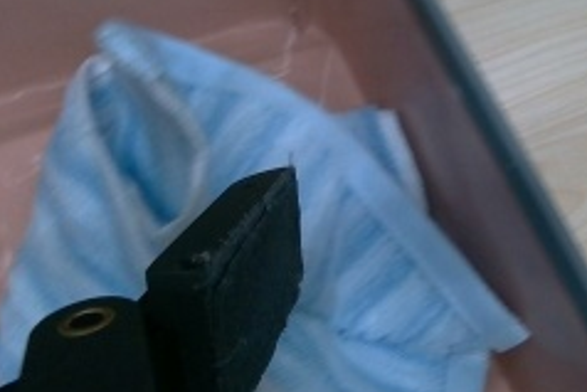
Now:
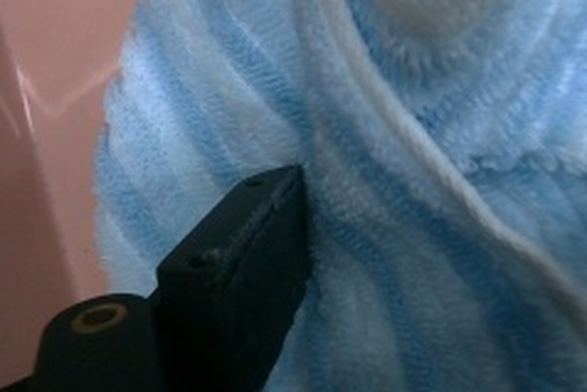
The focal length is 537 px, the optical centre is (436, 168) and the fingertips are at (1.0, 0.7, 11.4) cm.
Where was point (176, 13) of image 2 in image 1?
[45, 249]
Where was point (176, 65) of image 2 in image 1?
[45, 281]
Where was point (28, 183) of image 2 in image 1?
out of view
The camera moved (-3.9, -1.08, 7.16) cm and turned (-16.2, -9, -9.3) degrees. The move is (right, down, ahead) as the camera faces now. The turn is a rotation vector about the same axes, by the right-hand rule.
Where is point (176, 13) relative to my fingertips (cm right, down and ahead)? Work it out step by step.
Match in image 1: (45, 249)
Lens distortion: small
Without the rotation = (45, 249) rotated by (16.2, 9, 9.3) degrees = (162, 43)
Shift in y = 43 − 13 = 30 px
Pixels from centre = 43 − 168 = -125 px
Depth = (focal length × move down − pixels from centre × move ahead) / shift = (537 × (-1.08) − (-125) × 7.16) / 30 = (-579.96 − (-895)) / 30 = 315.04 / 30 = 10.5 cm
Right of the camera = (x − centre x) × depth / focal length = (176 − 436) × 10.5 / 537 = -5.1 cm
Down from the camera = (y − centre y) × depth / focal length = (13 − 168) × 10.5 / 537 = -3.0 cm
Offset = (right, down, depth) − fingertips = (-5.1, -3.0, 10.5) − (1.0, 0.7, 11.4) = (-6.1, -3.7, -0.9) cm
If I closed now, would that point be between the fingertips? no
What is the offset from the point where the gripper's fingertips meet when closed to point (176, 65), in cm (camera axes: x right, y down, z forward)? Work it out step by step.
Match in image 1: (45, 281)
Lens distortion: small, but there's too little parallax to triangulate reliably
Depth ≈ 10.0 cm
Right of the camera = (x − centre x) × depth / focal length = (176 − 436) × 10.0 / 537 = -4.8 cm
Down from the camera = (y − centre y) × depth / focal length = (65 − 168) × 10.0 / 537 = -1.9 cm
Offset = (right, down, depth) − fingertips = (-4.8, -1.9, 10.0) − (1.0, 0.7, 11.4) = (-5.8, -2.6, -1.4) cm
If I closed now, would that point be between the fingertips? no
